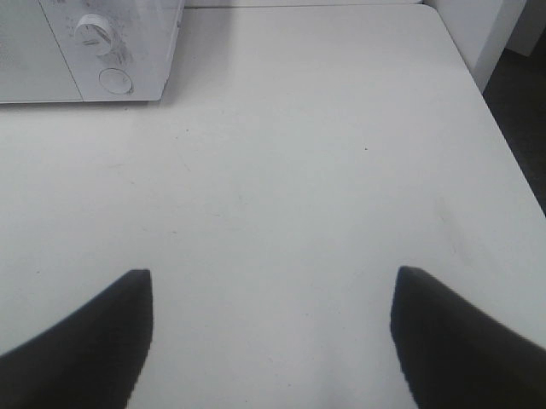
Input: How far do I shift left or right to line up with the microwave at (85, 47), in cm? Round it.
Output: left: 18 centimetres
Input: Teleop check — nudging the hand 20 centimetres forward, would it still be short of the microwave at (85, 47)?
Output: yes
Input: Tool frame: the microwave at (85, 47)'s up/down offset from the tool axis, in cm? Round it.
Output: up: 5 centimetres
